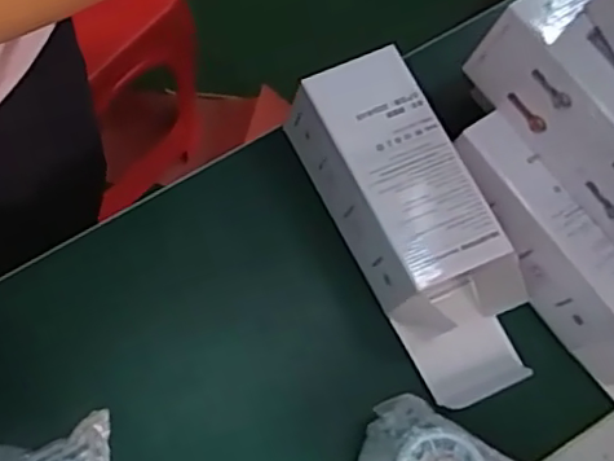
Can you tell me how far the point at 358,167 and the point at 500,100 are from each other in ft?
0.35

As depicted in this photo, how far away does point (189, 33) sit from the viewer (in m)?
1.05

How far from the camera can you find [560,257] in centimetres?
51.8

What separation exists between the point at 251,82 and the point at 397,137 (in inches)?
33.95

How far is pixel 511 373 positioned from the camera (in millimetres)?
552

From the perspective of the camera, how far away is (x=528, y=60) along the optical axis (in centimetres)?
48.9

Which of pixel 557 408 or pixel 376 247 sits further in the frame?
pixel 557 408

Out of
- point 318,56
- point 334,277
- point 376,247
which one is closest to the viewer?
point 376,247

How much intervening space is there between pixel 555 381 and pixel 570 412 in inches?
0.90

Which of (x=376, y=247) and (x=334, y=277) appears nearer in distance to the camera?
(x=376, y=247)

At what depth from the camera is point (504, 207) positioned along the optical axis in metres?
0.53

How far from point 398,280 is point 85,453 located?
22.7 centimetres

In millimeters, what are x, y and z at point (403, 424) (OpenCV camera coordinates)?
(54, 117, 463)

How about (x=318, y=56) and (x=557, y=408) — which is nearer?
(x=557, y=408)

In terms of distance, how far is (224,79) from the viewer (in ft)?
4.47

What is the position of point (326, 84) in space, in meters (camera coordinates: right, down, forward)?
(0.008, -0.097, 0.513)

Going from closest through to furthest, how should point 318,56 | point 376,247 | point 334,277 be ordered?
point 376,247 < point 334,277 < point 318,56

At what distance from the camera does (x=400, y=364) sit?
0.54m

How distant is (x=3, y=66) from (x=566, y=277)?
14.89 inches

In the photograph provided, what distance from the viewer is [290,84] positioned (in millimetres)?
1296

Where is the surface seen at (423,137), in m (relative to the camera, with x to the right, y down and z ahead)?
(0.071, -0.060, 0.517)

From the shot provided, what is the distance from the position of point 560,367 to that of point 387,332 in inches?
4.92

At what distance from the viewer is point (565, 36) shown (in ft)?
1.64
